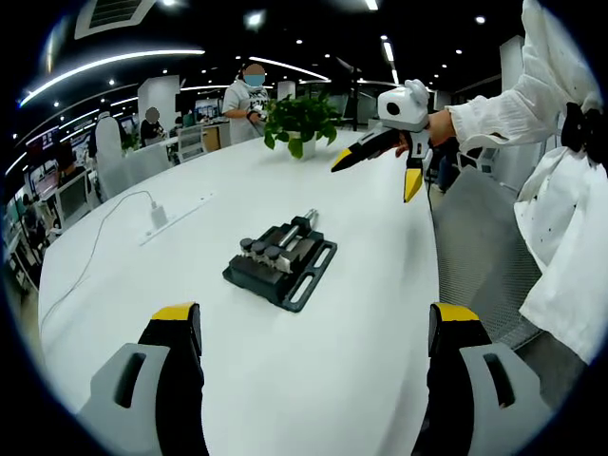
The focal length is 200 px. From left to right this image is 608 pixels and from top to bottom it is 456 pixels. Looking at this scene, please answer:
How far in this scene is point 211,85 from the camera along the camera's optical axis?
4419 mm

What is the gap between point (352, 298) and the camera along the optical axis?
10.02 inches

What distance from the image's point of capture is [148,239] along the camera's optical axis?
1.160ft

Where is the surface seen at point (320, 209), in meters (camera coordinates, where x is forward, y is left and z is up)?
(0.469, -0.022, 0.029)

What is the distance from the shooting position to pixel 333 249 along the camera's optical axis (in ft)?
1.101

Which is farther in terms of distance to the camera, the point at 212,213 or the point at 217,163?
the point at 217,163

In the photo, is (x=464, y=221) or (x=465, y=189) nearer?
(x=464, y=221)

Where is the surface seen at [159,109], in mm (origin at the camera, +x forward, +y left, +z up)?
(3723, 4236, 3128)

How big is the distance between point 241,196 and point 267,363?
0.451m

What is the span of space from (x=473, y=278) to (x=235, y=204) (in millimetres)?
544

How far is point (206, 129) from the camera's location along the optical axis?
4126 millimetres

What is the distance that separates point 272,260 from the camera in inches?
10.27

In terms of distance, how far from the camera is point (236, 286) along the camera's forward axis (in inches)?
10.62

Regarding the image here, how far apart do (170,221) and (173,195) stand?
8.02 inches

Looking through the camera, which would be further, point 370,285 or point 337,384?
point 370,285

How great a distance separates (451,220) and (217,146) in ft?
17.411

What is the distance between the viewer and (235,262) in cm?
25.4

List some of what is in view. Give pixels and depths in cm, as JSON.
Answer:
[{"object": "vise", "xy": [281, 262], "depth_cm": 26.0}]
